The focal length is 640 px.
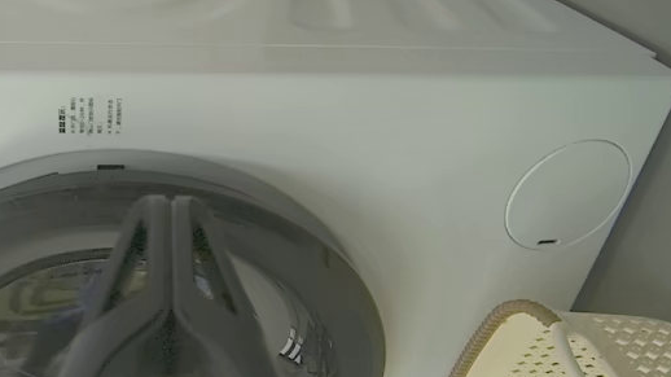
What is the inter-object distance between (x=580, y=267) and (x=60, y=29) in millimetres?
489

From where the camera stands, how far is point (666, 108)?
0.56m

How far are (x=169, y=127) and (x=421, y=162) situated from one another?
19.6cm

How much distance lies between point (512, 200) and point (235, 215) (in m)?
0.24

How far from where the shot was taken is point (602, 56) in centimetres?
55.0

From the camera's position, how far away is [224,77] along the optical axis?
0.43 meters

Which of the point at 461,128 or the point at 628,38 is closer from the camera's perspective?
the point at 461,128

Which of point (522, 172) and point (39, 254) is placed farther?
point (522, 172)

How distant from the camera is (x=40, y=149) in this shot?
16.45 inches

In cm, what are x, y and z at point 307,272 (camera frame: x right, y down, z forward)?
(-2.2, 6.1, 49.4)

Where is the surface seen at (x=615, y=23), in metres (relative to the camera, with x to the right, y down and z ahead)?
(0.240, -0.148, 0.634)

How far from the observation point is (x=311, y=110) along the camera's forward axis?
46.7 centimetres

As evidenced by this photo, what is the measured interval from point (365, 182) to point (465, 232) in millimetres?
108

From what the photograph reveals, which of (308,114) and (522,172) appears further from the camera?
(522,172)

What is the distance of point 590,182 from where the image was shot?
58.4 centimetres

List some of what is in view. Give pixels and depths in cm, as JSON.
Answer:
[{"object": "white washing machine", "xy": [332, 87], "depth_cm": 46.1}]

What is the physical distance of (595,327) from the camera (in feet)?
1.71

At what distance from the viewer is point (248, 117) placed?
1.492 ft
